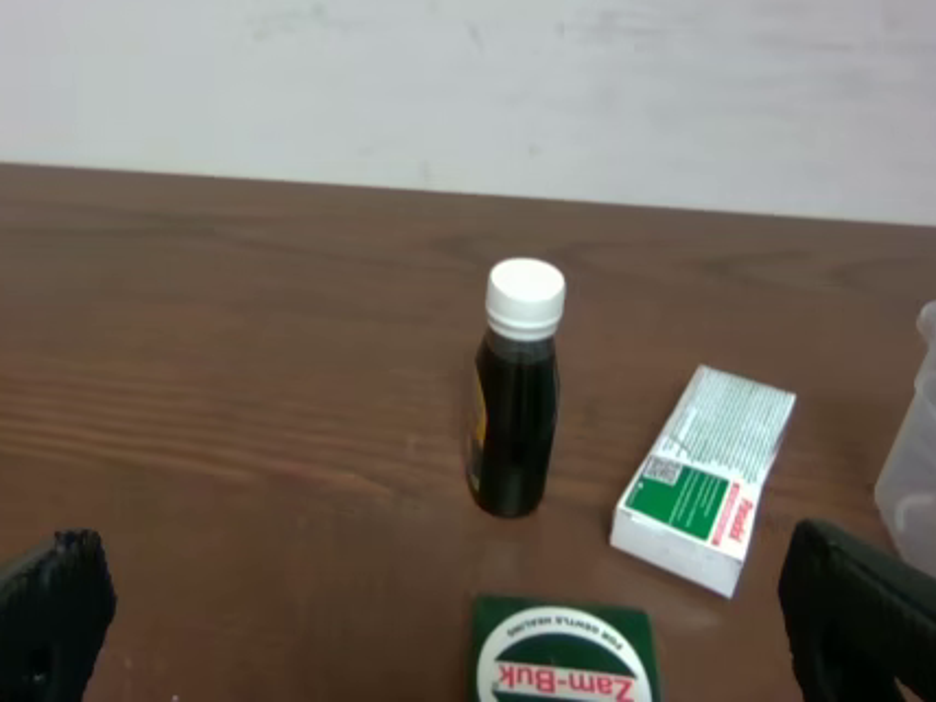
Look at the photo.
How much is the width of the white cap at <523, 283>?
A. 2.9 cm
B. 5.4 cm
A
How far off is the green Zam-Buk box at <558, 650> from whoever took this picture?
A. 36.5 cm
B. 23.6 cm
B
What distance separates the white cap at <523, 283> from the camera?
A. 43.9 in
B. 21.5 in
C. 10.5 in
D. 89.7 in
C
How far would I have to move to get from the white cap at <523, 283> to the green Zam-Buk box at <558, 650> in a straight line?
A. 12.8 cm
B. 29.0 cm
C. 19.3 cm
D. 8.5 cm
A
